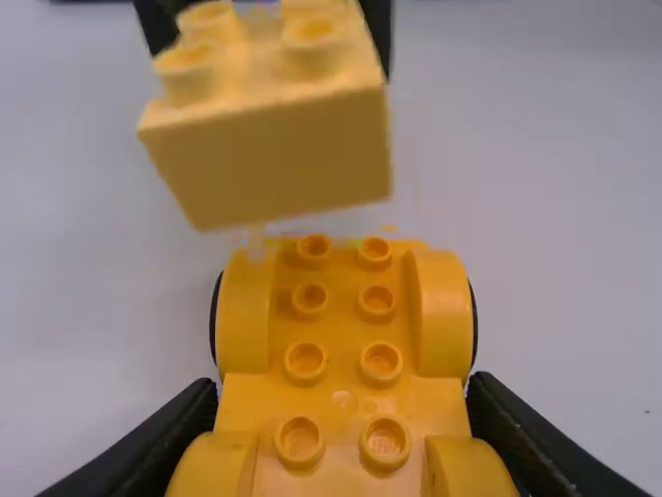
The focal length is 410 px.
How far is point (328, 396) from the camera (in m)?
0.078
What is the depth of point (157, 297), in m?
0.126
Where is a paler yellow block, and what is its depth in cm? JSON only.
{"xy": [265, 128], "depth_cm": 5.2}
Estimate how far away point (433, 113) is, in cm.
20.1
